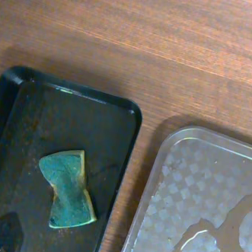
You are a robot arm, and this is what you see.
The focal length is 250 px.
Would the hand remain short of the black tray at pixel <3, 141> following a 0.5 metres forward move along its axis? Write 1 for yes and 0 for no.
0
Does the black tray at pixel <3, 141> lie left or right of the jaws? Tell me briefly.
Left for the black tray at pixel <3, 141>.
